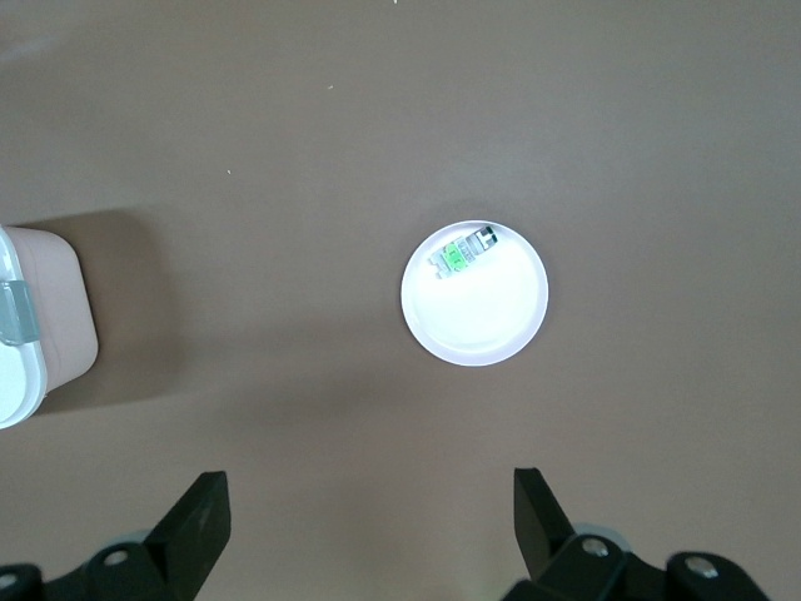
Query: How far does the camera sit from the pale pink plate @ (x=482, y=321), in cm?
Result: 62.8 cm
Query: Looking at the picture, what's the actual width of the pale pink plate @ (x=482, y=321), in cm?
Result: 18.6 cm
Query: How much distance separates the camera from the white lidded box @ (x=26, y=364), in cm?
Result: 50.2 cm
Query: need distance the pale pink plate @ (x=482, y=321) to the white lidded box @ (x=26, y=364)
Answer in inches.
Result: 20.2 in
